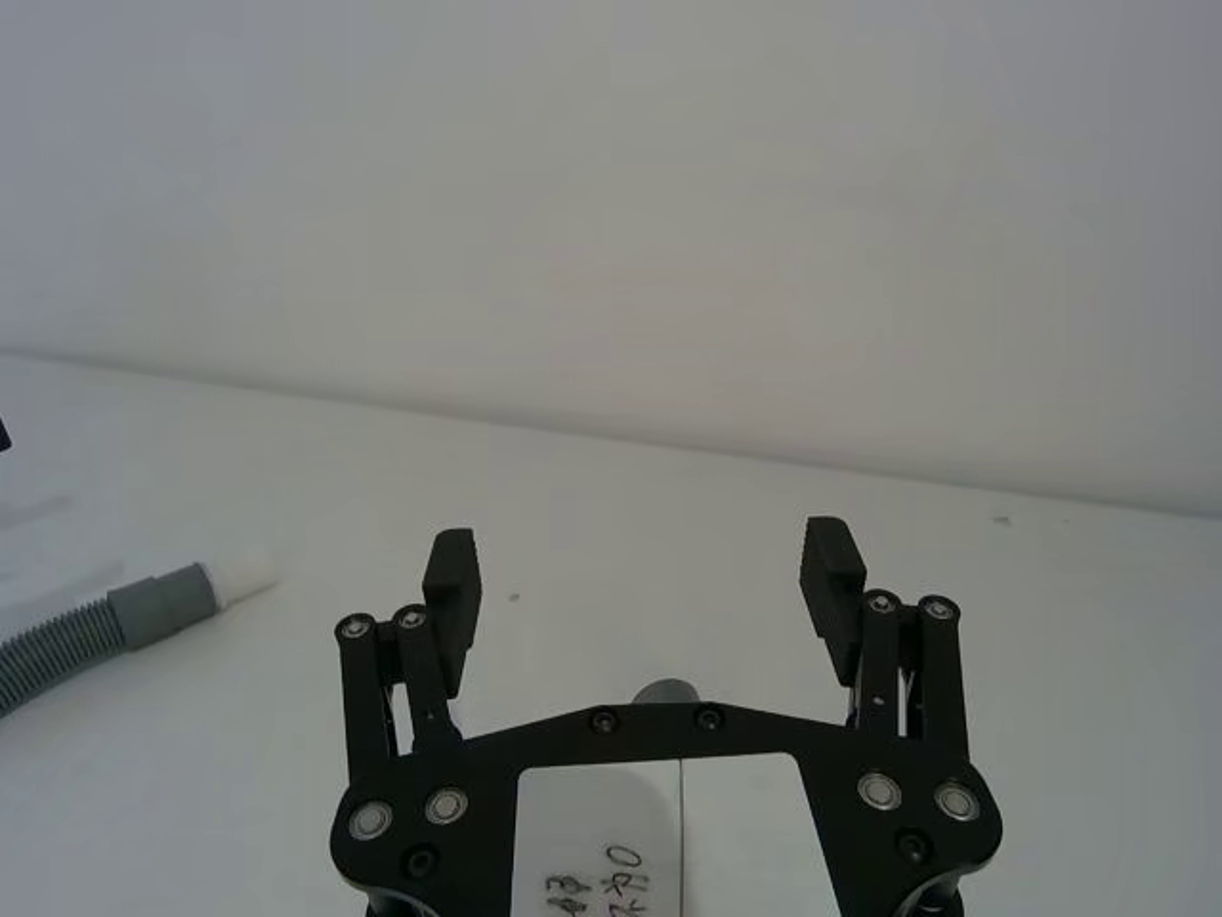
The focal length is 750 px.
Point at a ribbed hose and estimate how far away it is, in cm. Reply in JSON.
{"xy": [52, 650], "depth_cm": 28.9}
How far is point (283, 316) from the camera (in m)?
0.49
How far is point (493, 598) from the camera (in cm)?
34.2
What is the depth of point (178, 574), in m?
0.32
